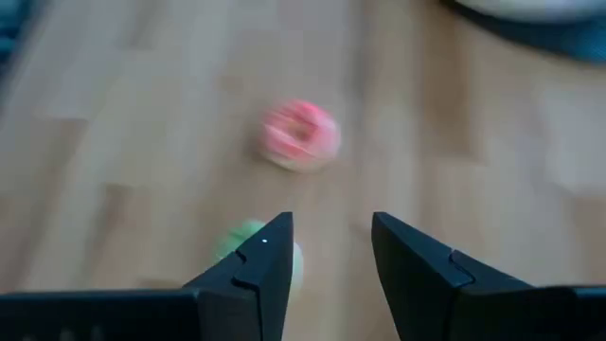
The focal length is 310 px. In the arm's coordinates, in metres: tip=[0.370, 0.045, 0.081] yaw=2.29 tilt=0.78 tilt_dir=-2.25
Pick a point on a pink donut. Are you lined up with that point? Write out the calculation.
Pink donut: at (301, 135)
Spot straight below the gripper: (350, 257)
Error right in the picture: about -0.029 m
Error up in the picture: about 0.079 m
Picture right, in the arm's axes = (cos(yaw), sin(yaw)) = (cos(2.29), sin(2.29)) = (-0.659, 0.752)
Picture up, in the arm's axes = (-sin(yaw), cos(yaw)) = (-0.752, -0.659)
Move = error right * picture right + error up * picture up = -0.029 * (-0.659, 0.752) + 0.079 * (-0.752, -0.659) = (-0.040, -0.074) m
Target = tip + move = (0.370, 0.045) + (-0.040, -0.074) = (0.330, -0.029) m
Distance to move = sqrt((-0.040)^2 + (-0.074)^2) = 0.084 m
Lined up (within 0.02 m)? 0.084 >= 0.02, so no
